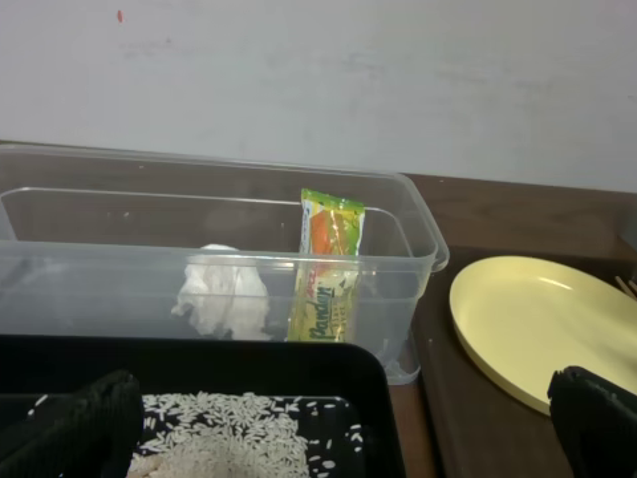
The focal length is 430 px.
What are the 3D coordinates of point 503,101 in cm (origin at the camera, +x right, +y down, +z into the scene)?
(24.7, -18.3, 55.8)

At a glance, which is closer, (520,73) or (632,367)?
(632,367)

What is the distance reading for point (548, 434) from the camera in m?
0.270

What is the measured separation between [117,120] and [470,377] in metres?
0.517

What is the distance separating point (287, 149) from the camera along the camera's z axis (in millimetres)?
589

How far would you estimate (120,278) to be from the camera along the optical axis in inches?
9.54

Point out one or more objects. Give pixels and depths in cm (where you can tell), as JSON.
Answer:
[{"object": "clear bin", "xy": [49, 239]}, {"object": "plate", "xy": [566, 325], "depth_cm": 35.8}, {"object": "rice", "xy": [248, 432], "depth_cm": 25.5}]

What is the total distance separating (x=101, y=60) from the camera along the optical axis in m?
0.528

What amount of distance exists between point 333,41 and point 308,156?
0.149 metres

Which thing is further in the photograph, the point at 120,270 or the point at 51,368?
the point at 51,368

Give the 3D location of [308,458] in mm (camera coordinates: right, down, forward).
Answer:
(-5, 126, 246)

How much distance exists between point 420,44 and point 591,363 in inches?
15.75

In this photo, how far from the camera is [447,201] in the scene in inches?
21.66

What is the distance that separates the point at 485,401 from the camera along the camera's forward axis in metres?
0.288

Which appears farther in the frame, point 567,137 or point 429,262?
point 567,137

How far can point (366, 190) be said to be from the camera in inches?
13.78

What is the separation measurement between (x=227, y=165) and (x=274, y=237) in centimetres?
7.4

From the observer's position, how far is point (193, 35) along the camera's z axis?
0.513 metres
